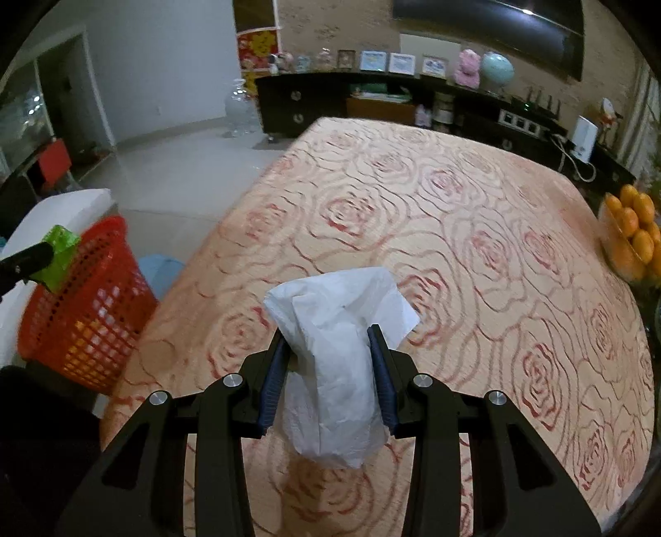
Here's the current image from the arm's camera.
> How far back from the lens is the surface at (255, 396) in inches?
approx. 2.8 inches
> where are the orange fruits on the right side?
they're in a clear bowl.
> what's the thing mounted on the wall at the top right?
a flat-screen tv
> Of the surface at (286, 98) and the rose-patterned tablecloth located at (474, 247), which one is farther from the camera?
the surface at (286, 98)
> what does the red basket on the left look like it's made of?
plastic
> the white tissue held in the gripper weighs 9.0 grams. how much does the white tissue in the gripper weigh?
it weighs 9.0 grams.
